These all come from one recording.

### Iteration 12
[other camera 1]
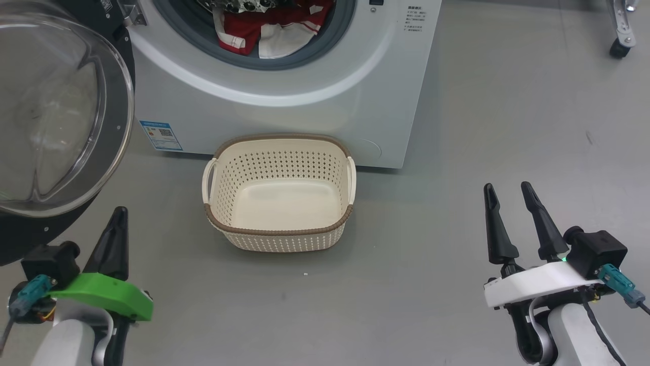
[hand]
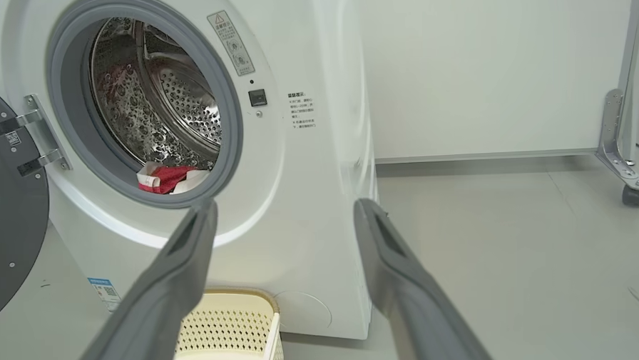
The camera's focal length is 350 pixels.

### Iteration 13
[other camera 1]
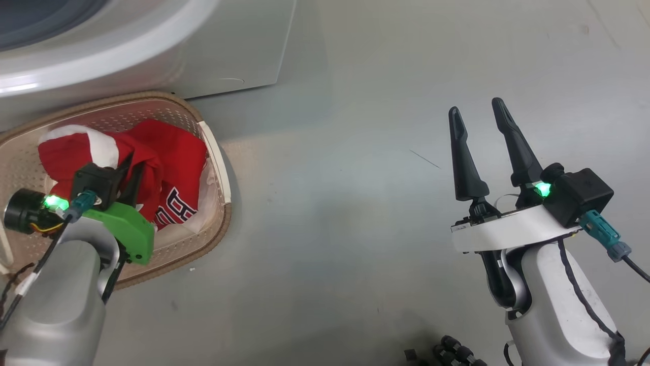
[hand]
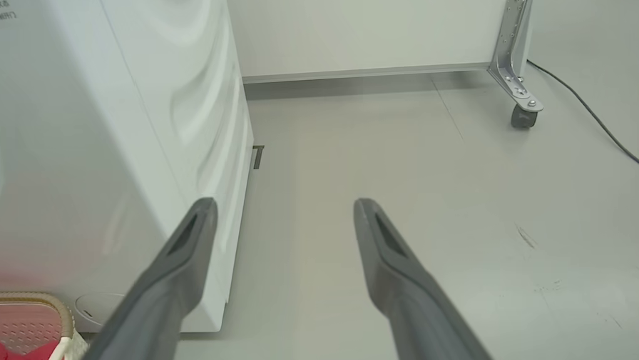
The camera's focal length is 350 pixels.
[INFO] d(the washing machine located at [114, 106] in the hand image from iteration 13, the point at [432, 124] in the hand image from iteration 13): 64.0 centimetres.
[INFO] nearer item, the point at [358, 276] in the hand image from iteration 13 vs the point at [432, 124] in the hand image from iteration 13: The point at [358, 276] in the hand image from iteration 13.
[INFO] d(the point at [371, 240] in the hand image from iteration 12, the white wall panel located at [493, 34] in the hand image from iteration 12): 86.7 centimetres.
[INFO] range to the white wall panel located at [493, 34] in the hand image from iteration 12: 80.5 centimetres.
